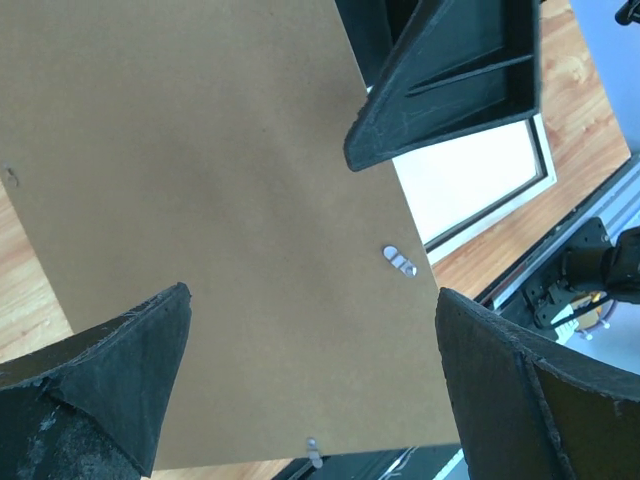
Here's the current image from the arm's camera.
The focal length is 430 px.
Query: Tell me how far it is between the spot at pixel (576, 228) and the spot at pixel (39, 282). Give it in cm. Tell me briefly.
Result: approx 68.2 cm
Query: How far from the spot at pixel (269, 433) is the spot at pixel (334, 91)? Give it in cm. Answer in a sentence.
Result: That's roughly 24.3 cm.
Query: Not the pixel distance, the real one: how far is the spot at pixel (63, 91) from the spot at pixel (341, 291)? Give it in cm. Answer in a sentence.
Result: That's roughly 23.5 cm.
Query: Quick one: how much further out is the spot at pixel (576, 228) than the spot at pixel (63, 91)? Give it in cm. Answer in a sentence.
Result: The spot at pixel (576, 228) sits 34.8 cm further back.
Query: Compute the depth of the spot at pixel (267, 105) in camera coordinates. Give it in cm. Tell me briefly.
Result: Looks like 24.4 cm.
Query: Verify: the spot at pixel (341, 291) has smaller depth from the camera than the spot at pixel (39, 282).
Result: yes
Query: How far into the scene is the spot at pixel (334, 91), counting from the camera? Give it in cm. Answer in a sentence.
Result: I'd estimate 22.8 cm.
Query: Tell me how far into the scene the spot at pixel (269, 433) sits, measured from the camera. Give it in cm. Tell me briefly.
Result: Somewhere near 31.7 cm.
